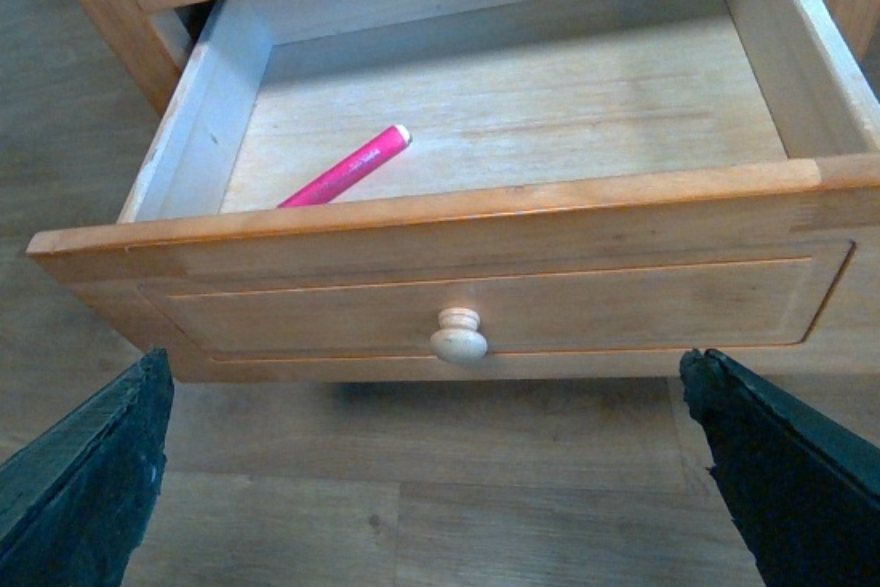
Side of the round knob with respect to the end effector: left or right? right
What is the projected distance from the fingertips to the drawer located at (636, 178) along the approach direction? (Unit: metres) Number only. 0.118
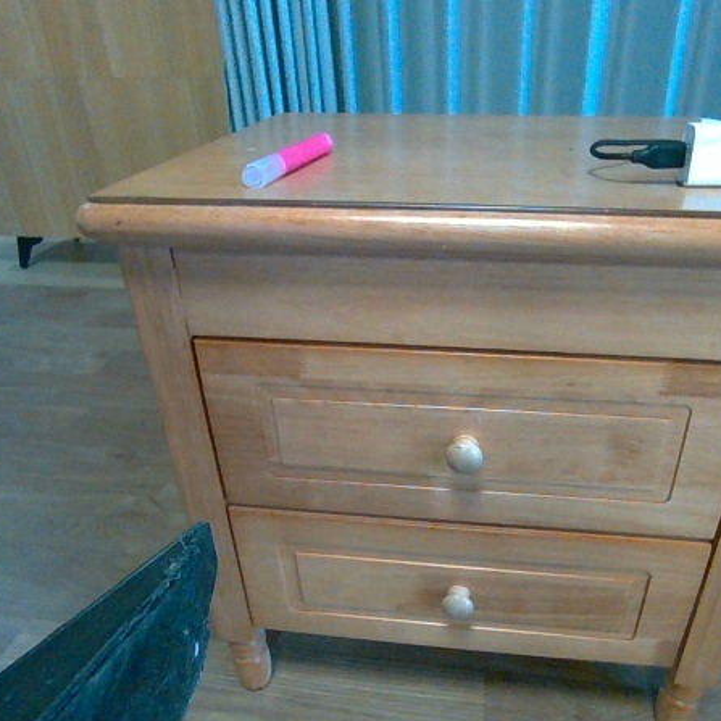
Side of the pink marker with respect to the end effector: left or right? left
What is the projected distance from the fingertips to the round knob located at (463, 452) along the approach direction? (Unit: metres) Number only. 0.282
